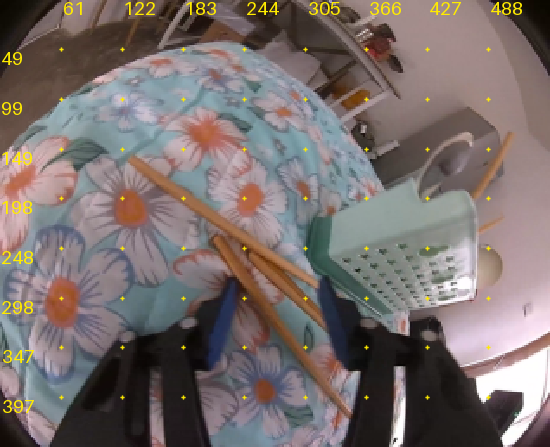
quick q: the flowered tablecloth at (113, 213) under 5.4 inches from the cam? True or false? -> True
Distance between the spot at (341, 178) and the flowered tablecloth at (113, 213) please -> 9.4 inches
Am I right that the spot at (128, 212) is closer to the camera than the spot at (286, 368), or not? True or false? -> True
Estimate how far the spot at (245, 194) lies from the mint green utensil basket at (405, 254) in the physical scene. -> 4.7 inches
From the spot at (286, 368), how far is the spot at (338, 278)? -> 3.7 inches
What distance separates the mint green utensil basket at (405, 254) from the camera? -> 5.3 inches
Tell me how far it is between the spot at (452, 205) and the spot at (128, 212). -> 6.8 inches
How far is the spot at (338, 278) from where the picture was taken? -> 7.1 inches
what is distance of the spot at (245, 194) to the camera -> 4.8 inches
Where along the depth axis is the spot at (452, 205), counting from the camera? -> 3.7 inches
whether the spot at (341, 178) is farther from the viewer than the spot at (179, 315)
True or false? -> True
